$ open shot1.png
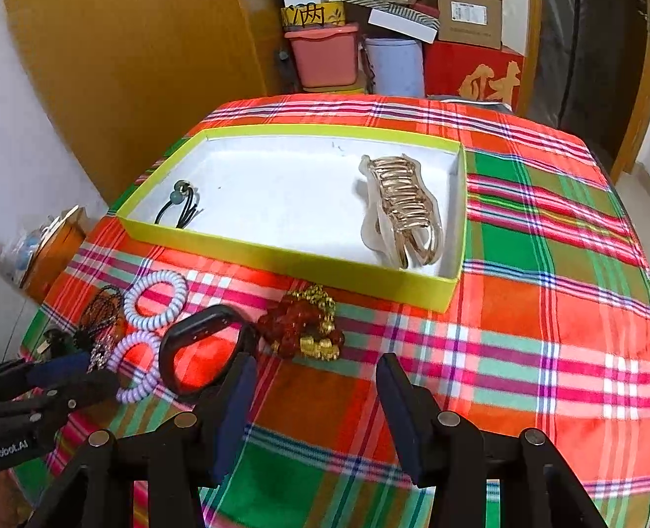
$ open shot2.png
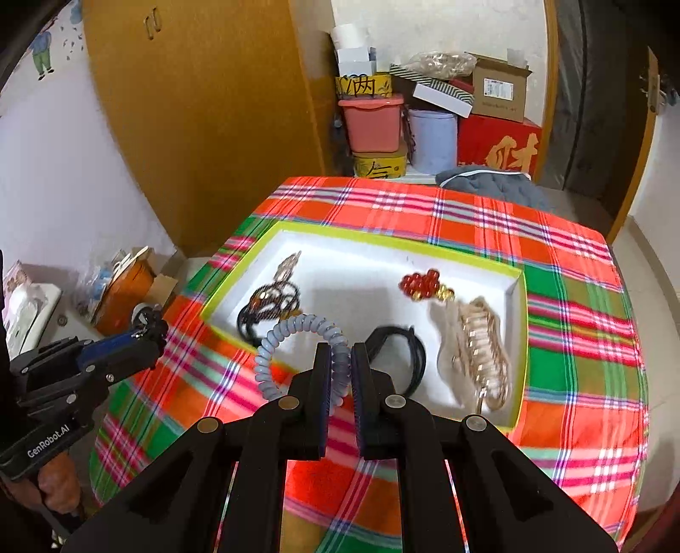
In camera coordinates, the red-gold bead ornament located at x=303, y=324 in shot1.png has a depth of 0.16 meters.
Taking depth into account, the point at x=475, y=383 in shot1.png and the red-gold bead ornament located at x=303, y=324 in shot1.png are 0.10 meters apart.
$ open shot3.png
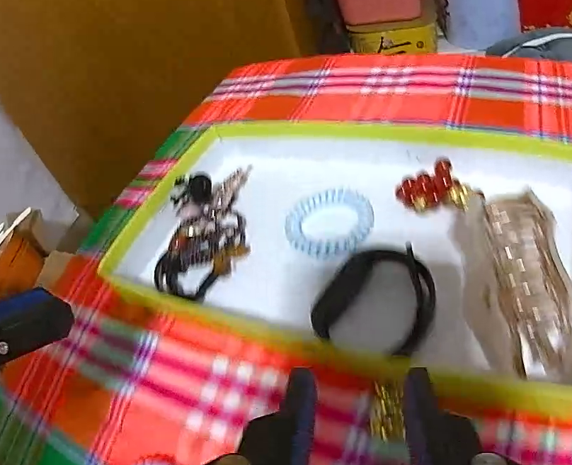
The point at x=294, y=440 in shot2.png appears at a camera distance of 0.07 meters.
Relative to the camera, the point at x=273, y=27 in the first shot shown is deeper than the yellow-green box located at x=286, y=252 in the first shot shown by 0.51 meters.
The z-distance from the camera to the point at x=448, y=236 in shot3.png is 0.23 meters.
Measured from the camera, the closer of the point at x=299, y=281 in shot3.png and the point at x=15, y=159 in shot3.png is the point at x=299, y=281 in shot3.png.
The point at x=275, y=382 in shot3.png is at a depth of 0.21 meters.
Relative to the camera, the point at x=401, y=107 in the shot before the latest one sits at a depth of 0.76 meters.
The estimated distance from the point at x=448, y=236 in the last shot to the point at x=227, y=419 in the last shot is 0.15 meters.
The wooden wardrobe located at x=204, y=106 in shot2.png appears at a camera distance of 0.55 meters.
